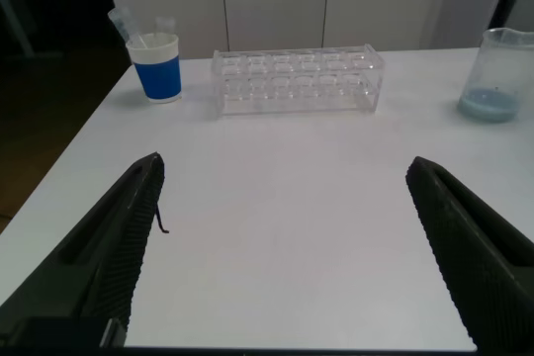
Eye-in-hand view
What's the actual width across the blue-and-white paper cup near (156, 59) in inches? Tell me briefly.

Something like 2.5 in.

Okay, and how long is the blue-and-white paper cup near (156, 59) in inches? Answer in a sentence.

I'd put the blue-and-white paper cup near (156, 59) at 4.1 in.

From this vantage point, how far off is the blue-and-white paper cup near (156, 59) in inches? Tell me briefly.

18.4 in, roughly.

